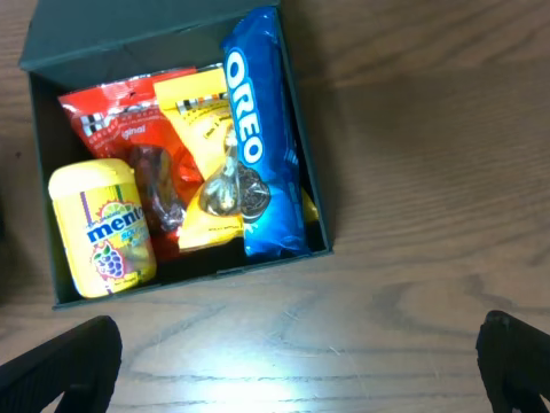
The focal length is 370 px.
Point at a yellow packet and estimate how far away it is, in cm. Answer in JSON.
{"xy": [190, 98], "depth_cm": 30.6}
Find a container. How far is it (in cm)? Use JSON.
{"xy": [94, 193], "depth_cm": 24.5}
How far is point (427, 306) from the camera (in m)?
0.31
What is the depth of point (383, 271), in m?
0.32
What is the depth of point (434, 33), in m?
0.33
